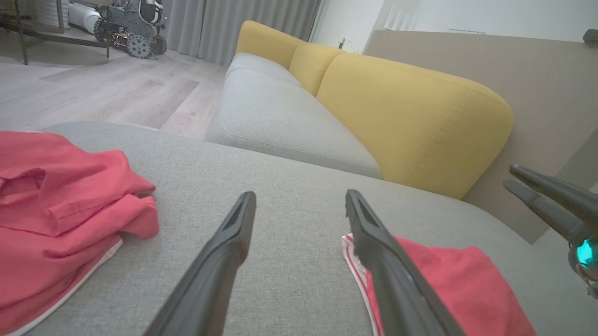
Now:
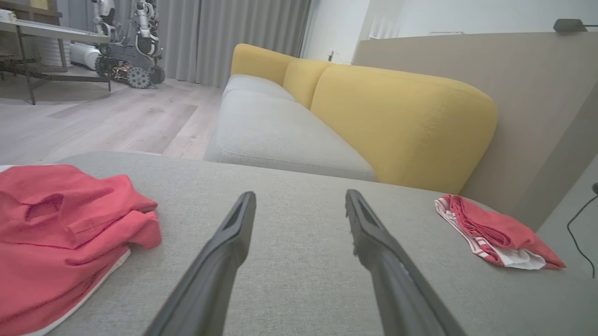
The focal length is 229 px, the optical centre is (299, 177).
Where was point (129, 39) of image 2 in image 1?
[131, 4]
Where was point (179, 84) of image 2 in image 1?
[180, 57]
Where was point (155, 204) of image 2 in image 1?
[153, 187]
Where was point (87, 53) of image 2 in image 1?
[86, 15]
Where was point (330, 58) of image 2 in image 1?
[340, 45]
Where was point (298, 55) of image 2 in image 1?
[307, 39]
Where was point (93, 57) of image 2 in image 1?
[92, 20]
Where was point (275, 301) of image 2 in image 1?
[285, 309]
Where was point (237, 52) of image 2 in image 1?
[244, 29]
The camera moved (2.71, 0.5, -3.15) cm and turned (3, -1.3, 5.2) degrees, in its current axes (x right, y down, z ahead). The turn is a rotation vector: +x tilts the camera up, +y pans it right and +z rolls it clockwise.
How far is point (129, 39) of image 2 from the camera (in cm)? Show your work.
Match in image 1: (131, 4)
Lens distortion: too large to triangulate
Depth: about 238.7 cm
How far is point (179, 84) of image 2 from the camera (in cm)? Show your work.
Match in image 1: (180, 57)
Lens distortion: small
Corrected for the turn = (180, 57) rotated by (-3, 1.3, -5.2) degrees = (180, 84)
Disparity in x = 180 - 179 = 1 px, too small to triangulate
Depth: about 292.9 cm
